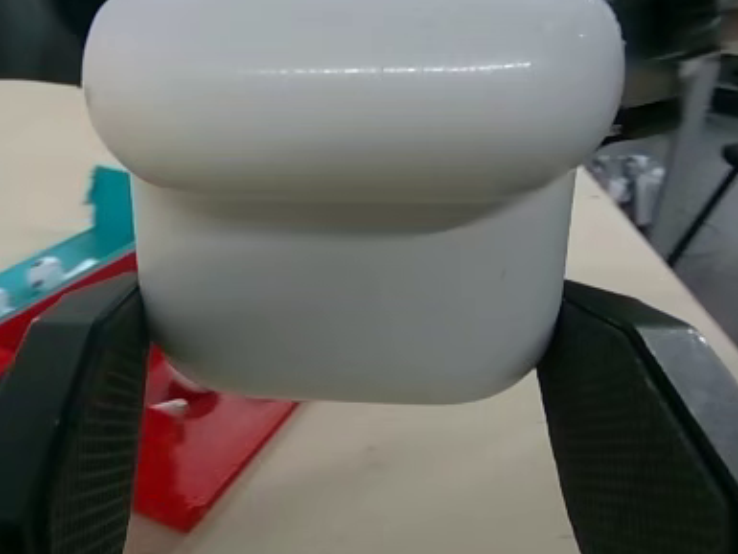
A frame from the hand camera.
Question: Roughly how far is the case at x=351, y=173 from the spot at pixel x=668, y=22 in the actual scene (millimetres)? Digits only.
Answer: 125

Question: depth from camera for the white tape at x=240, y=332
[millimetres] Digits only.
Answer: not in the image

